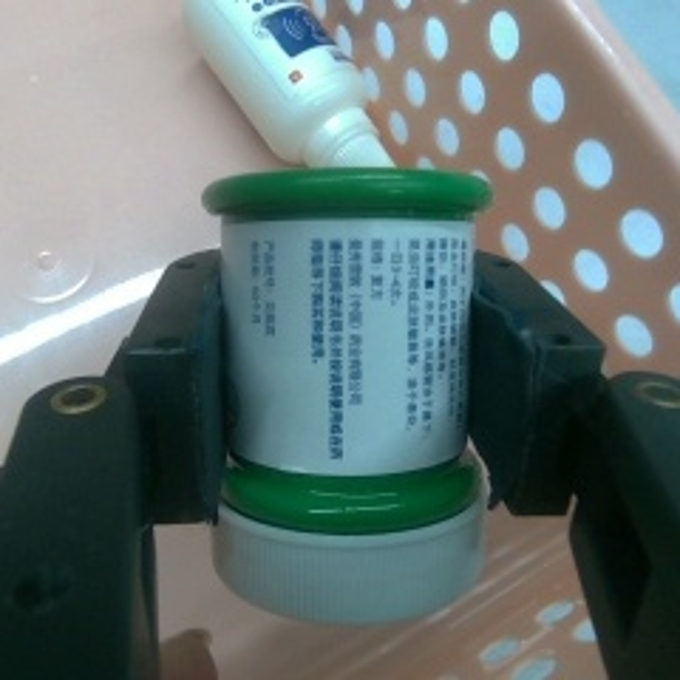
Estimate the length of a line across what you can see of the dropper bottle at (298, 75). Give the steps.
True span ≈ 3.0 cm
Edges: (244, 115), (338, 47)
Span in pixels = √((338 - 244)² + (115 - 47)²) = 116 px
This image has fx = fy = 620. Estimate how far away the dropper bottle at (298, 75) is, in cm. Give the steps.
Distance = focal length · true span / span in pixels = 620 · 3.0 / 116 = 16.0 cm
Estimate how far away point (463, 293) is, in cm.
9.2
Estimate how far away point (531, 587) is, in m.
0.15
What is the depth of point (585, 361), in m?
0.08
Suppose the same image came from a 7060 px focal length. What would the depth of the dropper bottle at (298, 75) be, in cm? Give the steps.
Distance = focal length · true span / span in pixels = 7060 · 3.0 / 116 = 182.6 cm
